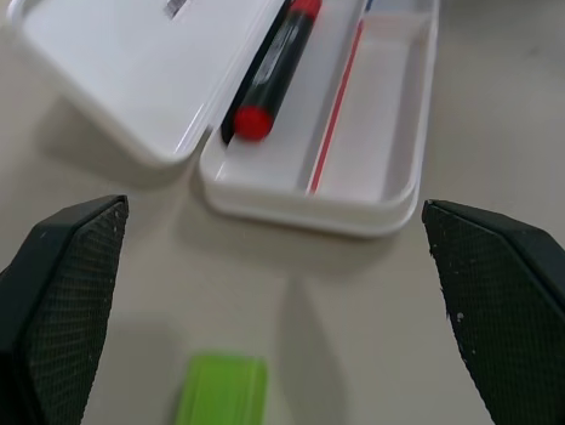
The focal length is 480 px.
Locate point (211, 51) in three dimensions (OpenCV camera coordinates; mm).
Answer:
(-36, -82, 237)

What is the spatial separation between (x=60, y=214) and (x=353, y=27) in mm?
243

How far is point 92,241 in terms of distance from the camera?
0.079m

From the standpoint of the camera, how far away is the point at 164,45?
8.29 inches

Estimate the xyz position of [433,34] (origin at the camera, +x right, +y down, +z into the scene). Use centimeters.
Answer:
(7.9, -9.3, 25.1)

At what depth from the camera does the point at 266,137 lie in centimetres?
23.0

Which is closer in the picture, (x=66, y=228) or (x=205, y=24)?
(x=66, y=228)

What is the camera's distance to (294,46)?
0.250 metres

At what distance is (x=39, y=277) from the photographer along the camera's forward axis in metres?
0.064

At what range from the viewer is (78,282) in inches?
2.84

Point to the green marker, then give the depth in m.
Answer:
[217, 413], 0.142 m

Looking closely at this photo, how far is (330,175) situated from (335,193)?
0.011 metres

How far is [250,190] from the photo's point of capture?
0.187 m

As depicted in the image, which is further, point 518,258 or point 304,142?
point 304,142

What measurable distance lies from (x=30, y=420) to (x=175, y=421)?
3.65 inches

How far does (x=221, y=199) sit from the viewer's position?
19.4 centimetres

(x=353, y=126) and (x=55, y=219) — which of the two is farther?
(x=353, y=126)

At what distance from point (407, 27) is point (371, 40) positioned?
0.068 feet
